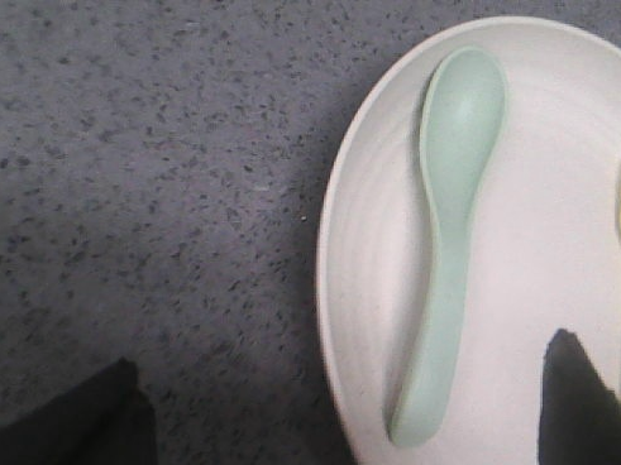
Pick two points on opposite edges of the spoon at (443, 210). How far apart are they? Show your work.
True size ≈ 15.1 cm
Edge pixels: (398, 446), (475, 48)
Apparent size = √((475 − 398)² + (446 − 48)²) = 405 px
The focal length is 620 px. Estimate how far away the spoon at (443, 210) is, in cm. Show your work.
Distance = focal length × true size / apparent size = 620 × 15.1 / 405 = 23.1 cm
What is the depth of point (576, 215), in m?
0.28
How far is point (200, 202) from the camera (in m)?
0.21
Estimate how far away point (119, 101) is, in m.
0.20
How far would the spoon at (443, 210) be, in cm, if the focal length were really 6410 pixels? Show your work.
Distance = focal length × true size / apparent size = 6410 × 15.1 / 405 = 239.0 cm
